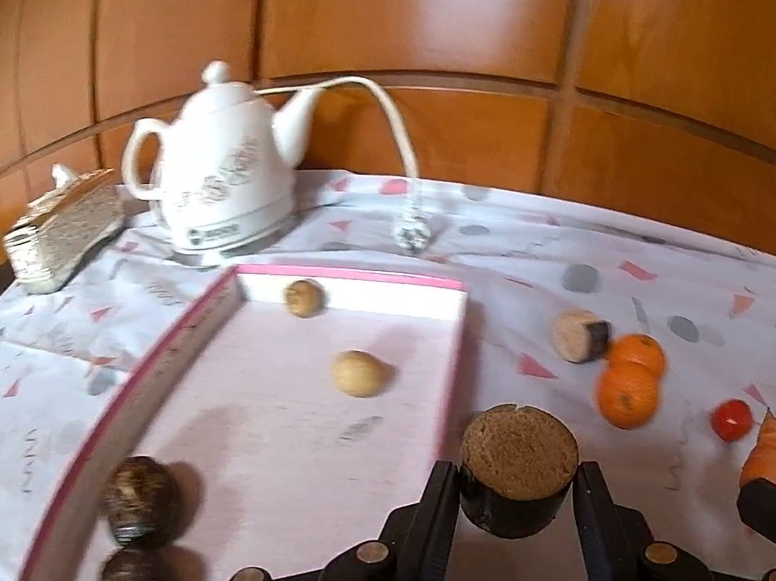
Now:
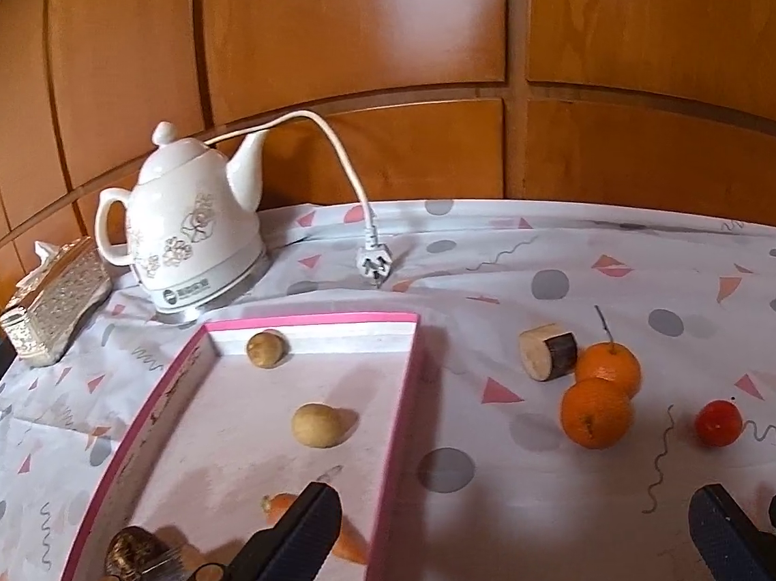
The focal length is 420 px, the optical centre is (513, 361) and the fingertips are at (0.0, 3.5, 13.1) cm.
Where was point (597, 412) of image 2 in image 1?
[635, 391]
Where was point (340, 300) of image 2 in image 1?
[378, 262]
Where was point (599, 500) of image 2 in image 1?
[629, 473]
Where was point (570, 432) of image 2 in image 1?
[605, 409]
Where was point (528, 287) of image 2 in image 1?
[559, 278]
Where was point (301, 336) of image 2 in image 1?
[340, 290]
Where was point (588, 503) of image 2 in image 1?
[619, 475]
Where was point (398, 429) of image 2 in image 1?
[446, 389]
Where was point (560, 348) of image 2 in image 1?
[597, 333]
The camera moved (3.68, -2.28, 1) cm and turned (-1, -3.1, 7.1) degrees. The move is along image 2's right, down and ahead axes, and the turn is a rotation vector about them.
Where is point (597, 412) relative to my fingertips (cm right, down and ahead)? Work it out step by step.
Same point in image 1: (635, 391)
Lens distortion: small
Without the rotation = (635, 391) rotated by (1, 3.1, -7.1) degrees = (662, 367)
Shift in x = 662 − 597 = 65 px
Pixels from centre = 662 − 513 = 149 px
Depth = (focal length × move right − pixels from centre × move ahead) ÷ shift = (420 × 3.68 − 149 × 1) ÷ 65 = (1545.6 − 149) ÷ 65 = 1396.6 ÷ 65 = 21.5 cm
Right of the camera = (x − centre x) × depth ÷ focal length = (597 − 513) × 21.5 ÷ 420 = 4.3 cm
Down from the camera = (y − centre y) × depth ÷ focal length = (412 − 361) × 21.5 ÷ 420 = 2.6 cm
Offset = (right, down, depth) − fingertips = (4.3, 2.6, 21.5) − (0.0, 3.5, 13.1) = (4.3, -0.9, 8.4) cm
If I closed now, would that point be between the fingertips? no
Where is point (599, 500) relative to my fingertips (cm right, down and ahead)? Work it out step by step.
Same point in image 1: (629, 473)
Lens distortion: small
Without the rotation = (629, 473) rotated by (1, 3.1, -7.1) degrees = (666, 450)
Shift in x = 666 − 599 = 67 px
Pixels from centre = 666 − 513 = 153 px
Depth = (focal length × move right − pixels from centre × move ahead) ÷ shift = (420 × 3.68 − 153 × 1) ÷ 67 = (1545.6 − 153) ÷ 67 = 1392.6 ÷ 67 = 20.8 cm
Right of the camera ≈ 4.5 cm
Down from the camera ≈ 7.3 cm
Offset = (right, down, depth) − fingertips = (4.5, 7.3, 20.8) − (0.0, 3.5, 13.1) = (4.5, 3.8, 7.7) cm
If I closed now, would that point be between the fingertips? no
